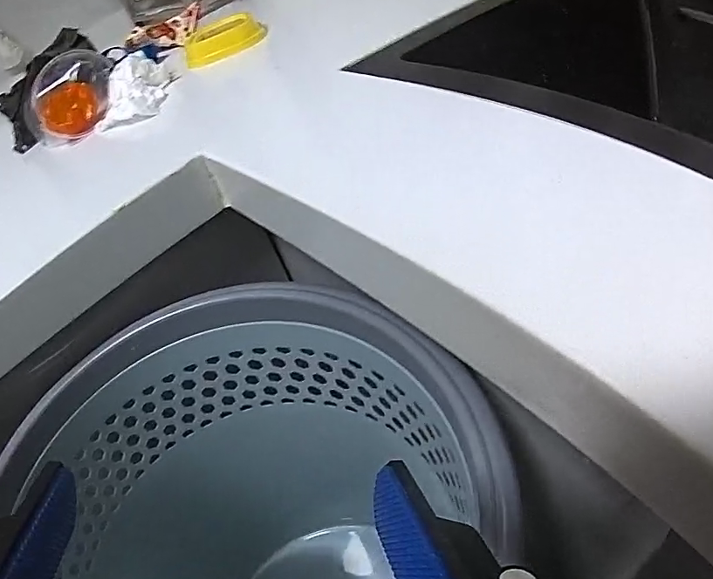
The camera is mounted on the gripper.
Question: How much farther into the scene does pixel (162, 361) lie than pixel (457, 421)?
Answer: roughly 0.092 meters

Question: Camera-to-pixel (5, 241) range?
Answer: roughly 0.270 meters

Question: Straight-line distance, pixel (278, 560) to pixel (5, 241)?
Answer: roughly 0.297 meters

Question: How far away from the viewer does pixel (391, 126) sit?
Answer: roughly 0.225 meters

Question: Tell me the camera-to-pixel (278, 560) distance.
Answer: roughly 0.364 meters

